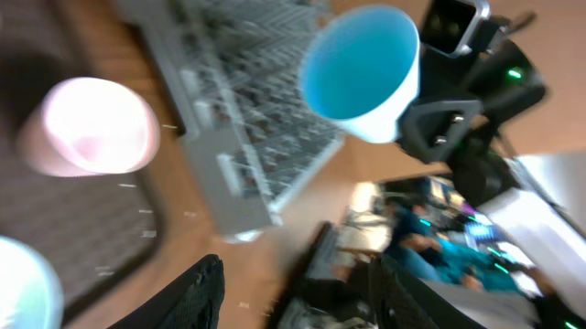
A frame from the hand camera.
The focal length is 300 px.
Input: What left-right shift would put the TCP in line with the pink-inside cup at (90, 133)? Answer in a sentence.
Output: The horizontal offset in the image from the tool tip to the pink-inside cup at (90, 133) is 18.2 centimetres to the left.
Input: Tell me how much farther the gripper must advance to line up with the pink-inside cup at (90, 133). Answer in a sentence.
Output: Looking down the gripper's axis, the fingertips are behind the pink-inside cup at (90, 133) by 17.7 centimetres.
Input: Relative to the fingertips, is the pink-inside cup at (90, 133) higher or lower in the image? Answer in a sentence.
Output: The pink-inside cup at (90, 133) is higher in the image.
